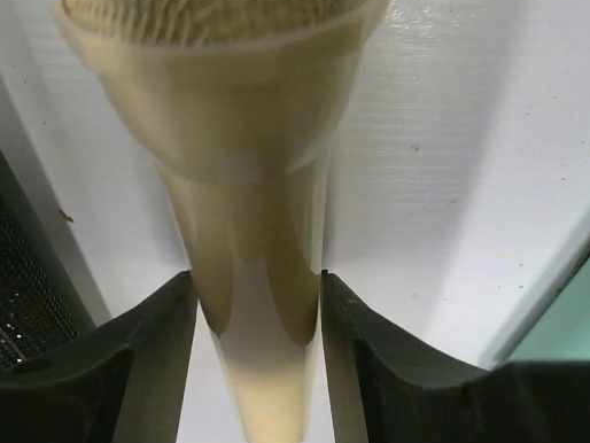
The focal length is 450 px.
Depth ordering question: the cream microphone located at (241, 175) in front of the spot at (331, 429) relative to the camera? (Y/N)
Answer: Y.
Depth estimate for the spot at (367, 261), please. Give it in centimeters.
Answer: About 16.0 cm.
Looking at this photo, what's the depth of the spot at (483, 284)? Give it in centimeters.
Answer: About 17.0 cm.
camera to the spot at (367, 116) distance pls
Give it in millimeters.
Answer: About 120 mm.
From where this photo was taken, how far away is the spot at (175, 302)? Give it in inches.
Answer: About 4.5 in.
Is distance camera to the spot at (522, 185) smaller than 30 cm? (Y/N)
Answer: Y.
